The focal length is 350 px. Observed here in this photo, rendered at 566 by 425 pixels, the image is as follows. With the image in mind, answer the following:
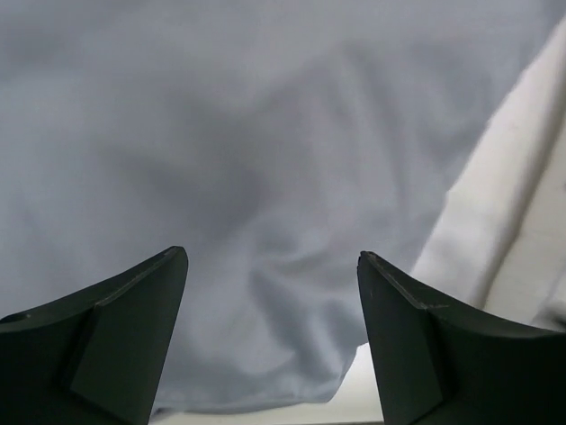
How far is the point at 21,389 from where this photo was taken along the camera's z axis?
0.059m

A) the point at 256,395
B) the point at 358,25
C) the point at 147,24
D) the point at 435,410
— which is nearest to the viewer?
the point at 435,410

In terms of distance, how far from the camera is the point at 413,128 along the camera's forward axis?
1.068 feet

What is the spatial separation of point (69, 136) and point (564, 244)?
20.18 inches

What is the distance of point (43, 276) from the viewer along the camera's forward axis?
0.813ft

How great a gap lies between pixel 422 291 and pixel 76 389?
0.086 m

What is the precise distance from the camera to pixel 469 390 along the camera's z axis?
0.060 metres

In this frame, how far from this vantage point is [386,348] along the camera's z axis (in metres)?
0.106

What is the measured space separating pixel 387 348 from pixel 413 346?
2.3 centimetres

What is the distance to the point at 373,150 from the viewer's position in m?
0.309

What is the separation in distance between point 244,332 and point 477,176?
0.321m

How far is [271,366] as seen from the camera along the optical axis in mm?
370

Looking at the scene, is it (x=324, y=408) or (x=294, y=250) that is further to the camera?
(x=324, y=408)

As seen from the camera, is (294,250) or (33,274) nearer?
(33,274)

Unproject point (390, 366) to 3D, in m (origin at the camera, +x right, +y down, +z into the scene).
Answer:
(0.031, 0.045, 0.102)

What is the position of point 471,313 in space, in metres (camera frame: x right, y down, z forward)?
(0.043, 0.023, 0.080)

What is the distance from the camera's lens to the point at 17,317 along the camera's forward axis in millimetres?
76

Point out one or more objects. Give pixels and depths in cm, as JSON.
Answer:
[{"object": "pillow", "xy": [509, 222], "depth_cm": 47.5}, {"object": "pillowcase", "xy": [221, 159], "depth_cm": 26.4}]
